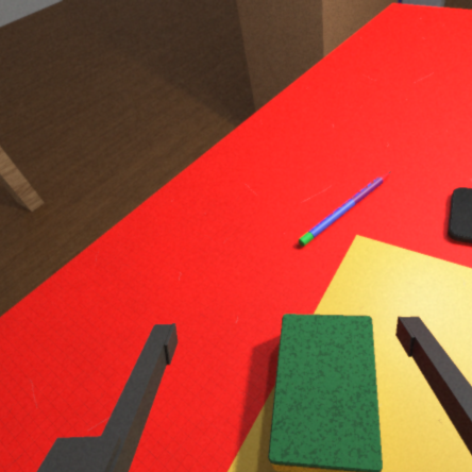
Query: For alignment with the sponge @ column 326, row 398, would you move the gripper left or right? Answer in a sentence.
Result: Aligning the TCP with the sponge @ column 326, row 398 requires a shift to the right.
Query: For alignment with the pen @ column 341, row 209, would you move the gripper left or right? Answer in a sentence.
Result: Aligning the TCP with the pen @ column 341, row 209 requires a shift to the right.
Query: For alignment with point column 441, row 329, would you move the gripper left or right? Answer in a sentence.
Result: Aligning the TCP with point column 441, row 329 requires a shift to the right.
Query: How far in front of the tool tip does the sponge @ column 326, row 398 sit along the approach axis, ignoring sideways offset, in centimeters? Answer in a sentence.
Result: The forward distance from the fingertips along the approach axis to the sponge @ column 326, row 398 is 5.3 centimeters.
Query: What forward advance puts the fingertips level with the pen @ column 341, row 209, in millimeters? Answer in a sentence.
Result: The along-axis distance from the fingertips to the pen @ column 341, row 209 works out to 238 millimeters.
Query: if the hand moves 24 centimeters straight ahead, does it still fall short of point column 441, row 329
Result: No.
